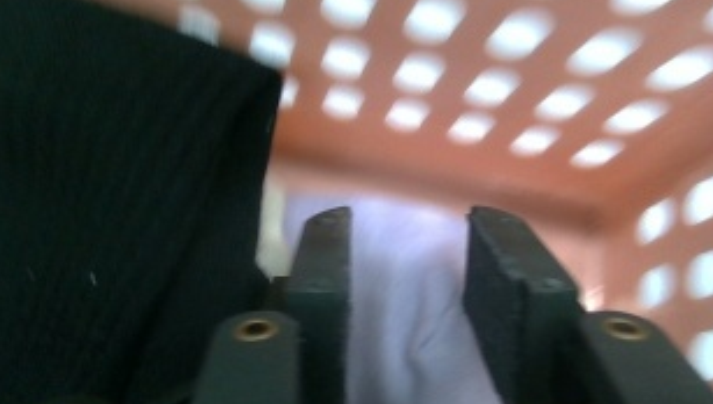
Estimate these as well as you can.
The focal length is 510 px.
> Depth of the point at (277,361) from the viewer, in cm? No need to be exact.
6 cm.
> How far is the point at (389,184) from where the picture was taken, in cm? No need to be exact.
12 cm.
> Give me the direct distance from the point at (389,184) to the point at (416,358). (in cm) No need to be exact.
4 cm.
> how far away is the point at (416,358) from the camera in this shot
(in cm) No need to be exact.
11 cm.
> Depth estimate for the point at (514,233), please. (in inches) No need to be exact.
4 in.
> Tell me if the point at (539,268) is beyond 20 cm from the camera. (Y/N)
N.
